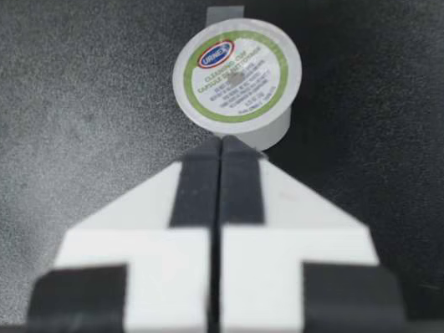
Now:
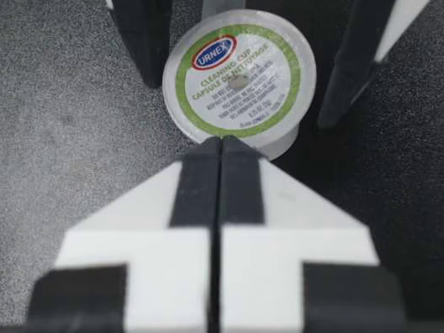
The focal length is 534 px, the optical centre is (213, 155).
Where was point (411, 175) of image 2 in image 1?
[387, 159]
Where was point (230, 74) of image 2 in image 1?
[229, 71]
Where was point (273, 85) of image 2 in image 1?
[266, 80]
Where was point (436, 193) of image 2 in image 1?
[409, 174]
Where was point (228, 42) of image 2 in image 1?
[227, 45]
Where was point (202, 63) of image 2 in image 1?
[206, 62]
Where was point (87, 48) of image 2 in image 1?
[106, 58]
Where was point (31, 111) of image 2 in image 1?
[57, 111]
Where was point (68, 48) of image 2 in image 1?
[90, 58]
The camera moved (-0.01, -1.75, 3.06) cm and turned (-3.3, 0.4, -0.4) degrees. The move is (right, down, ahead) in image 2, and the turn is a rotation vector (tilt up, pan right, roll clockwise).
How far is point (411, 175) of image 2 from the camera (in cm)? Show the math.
In image 1: (387, 159)
Lens distortion: small
With the camera's turn undone = (387, 159) rotated by (3.3, -0.4, 0.4) degrees = (383, 129)
Disparity in y = 129 - 175 = -46 px
Pixels from centre = 129 - 155 = -26 px
Depth = (focal length · move down - pixels from centre · move ahead) / disparity = (534 · (-1.75) - (-26) · 3.06) / (-46) = (-934.5 - (-79.56)) / (-46) = -854.94 / (-46) = 18.6 cm
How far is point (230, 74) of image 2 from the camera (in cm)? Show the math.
In image 1: (229, 71)
Lens distortion: small
With the camera's turn undone = (229, 71) rotated by (3.3, -0.4, 0.4) degrees = (226, 39)
Disparity in y = 39 - 74 = -35 px
Pixels from centre = 39 - 155 = -116 px
Depth = (focal length · move down - pixels from centre · move ahead) / disparity = (534 · (-1.75) - (-116) · 3.06) / (-35) = (-934.5 - (-354.96)) / (-35) = -579.54 / (-35) = 16.6 cm
